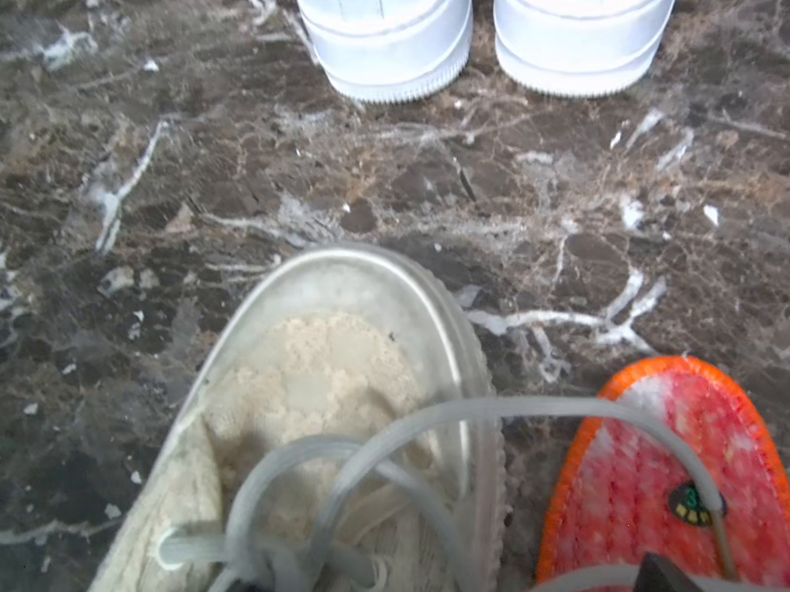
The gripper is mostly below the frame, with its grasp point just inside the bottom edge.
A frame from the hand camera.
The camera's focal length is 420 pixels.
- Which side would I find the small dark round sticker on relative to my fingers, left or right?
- Right.
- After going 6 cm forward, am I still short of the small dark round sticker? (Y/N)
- N.
